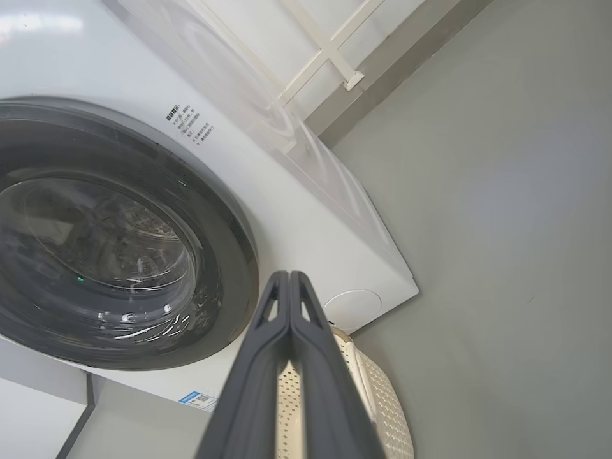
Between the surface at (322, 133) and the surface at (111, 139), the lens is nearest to the surface at (111, 139).
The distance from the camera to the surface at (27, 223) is 39.3 centimetres.
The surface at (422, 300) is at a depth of 54.4 centimetres.
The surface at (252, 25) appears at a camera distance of 96.8 centimetres.
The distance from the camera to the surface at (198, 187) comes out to 33.3 centimetres.
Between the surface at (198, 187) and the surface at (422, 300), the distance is 41.2 centimetres.
